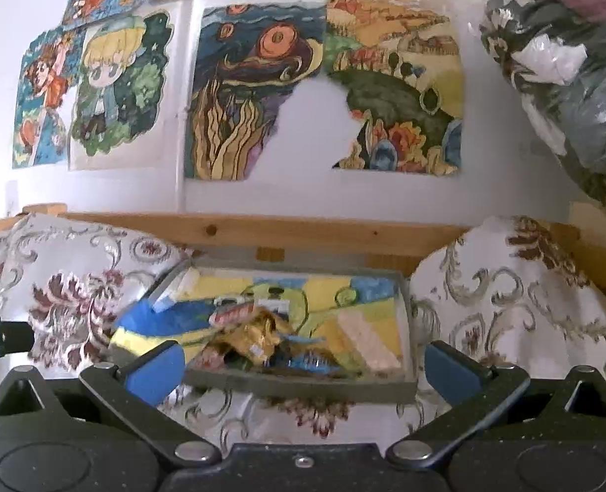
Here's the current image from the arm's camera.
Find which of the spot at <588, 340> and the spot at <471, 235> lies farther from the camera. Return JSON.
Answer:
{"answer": "spot at <471, 235>"}
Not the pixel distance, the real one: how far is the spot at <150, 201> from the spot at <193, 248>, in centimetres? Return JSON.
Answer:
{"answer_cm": 16.6}
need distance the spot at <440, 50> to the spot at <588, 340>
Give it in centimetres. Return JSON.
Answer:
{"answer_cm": 56.9}
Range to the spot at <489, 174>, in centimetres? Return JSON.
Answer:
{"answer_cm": 63.6}
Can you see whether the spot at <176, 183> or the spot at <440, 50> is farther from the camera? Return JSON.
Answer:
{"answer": "spot at <176, 183>"}
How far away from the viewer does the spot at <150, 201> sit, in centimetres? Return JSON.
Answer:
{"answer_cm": 72.3}
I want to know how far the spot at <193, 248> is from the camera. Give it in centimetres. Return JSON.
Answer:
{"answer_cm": 65.8}
